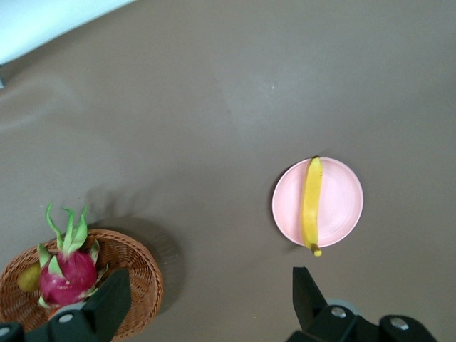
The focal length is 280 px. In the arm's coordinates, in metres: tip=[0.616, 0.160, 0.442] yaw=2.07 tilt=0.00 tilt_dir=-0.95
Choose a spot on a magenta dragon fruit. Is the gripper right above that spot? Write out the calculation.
Magenta dragon fruit: pixel (70, 277)
Going straight down, the gripper lands at: (223, 176)
Gap right in the picture ≈ -0.277 m
Gap up in the picture ≈ -0.164 m
Picture right, in the arm's axes = (cos(yaw), sin(yaw)) = (cos(2.07), sin(2.07)) = (-0.479, 0.878)
Picture up, in the arm's axes = (-sin(yaw), cos(yaw)) = (-0.878, -0.479)
Move = gap right × picture right + gap up × picture up = -0.277 × (-0.479, 0.878) + (-0.164) × (-0.878, -0.479) = (0.277, -0.165) m
New position = tip + move = (0.616, 0.160) + (0.277, -0.165) = (0.893, -0.005) m
Distance to move = √(0.277² + (-0.165)²) = 0.322 m
Lined up (within 0.02 m)? 0.322 ≥ 0.02, so no
